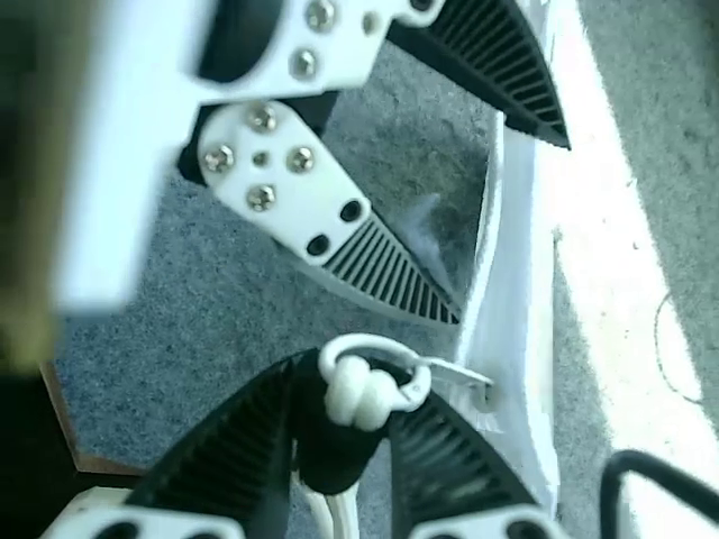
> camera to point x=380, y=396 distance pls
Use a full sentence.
Point x=380, y=396 appears at a camera distance of 9.7 cm.
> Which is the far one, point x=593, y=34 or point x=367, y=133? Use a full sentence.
Of the pair point x=593, y=34 and point x=367, y=133, the one farther out is point x=593, y=34.
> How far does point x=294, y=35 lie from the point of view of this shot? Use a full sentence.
From the look of it, point x=294, y=35 is 8.5 cm from the camera.
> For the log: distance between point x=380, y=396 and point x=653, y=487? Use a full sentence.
The vector from point x=380, y=396 to point x=653, y=487 has a length of 31.8 cm.
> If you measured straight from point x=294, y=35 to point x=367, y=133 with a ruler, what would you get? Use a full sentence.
Point x=294, y=35 and point x=367, y=133 sit about 21.2 cm from each other.
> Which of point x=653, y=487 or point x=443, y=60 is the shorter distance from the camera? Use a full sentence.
Of point x=653, y=487 and point x=443, y=60, the one in front from the camera's view is point x=443, y=60.
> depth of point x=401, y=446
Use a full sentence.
The range from the camera to point x=401, y=446 is 9.4 cm.
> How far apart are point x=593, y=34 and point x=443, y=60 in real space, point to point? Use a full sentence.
The estimated distance from point x=443, y=60 to point x=593, y=34 is 27.7 cm.
